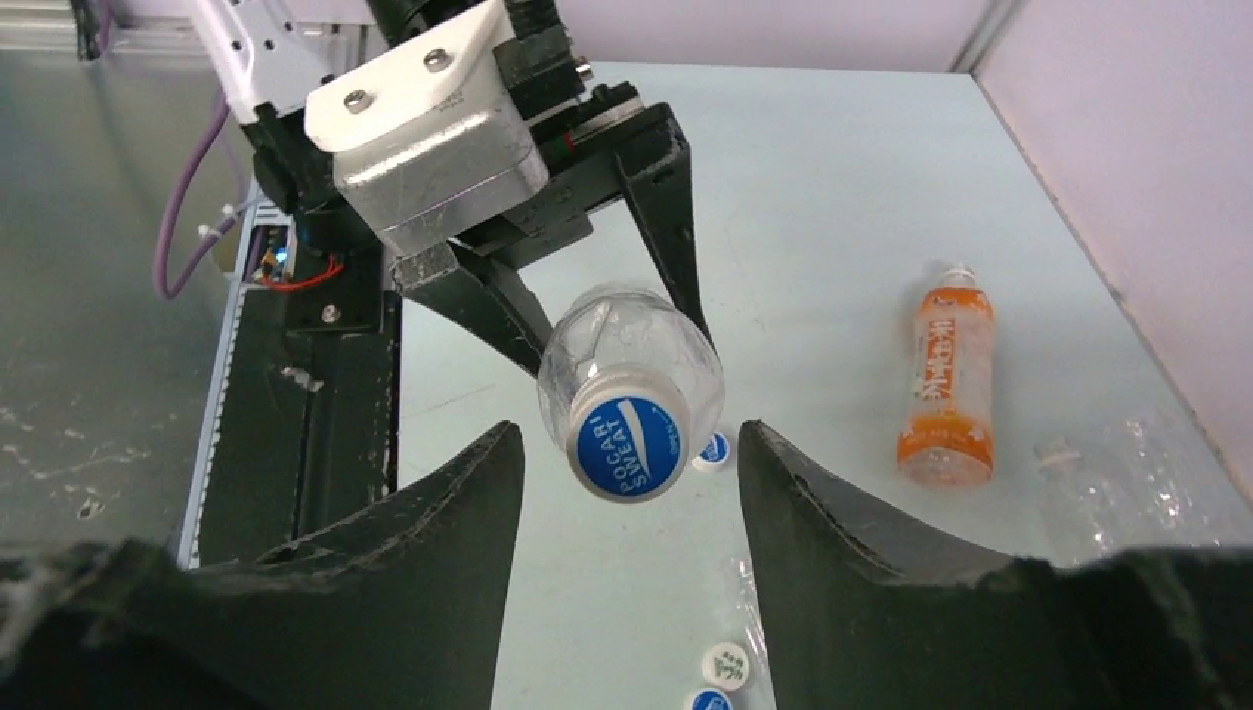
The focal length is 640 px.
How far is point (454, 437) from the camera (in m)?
0.478
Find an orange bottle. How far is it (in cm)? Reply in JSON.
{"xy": [946, 435], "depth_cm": 46.7}
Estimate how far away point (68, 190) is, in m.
0.540
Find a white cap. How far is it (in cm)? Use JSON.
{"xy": [628, 407], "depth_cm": 14.6}
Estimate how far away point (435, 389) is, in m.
0.496
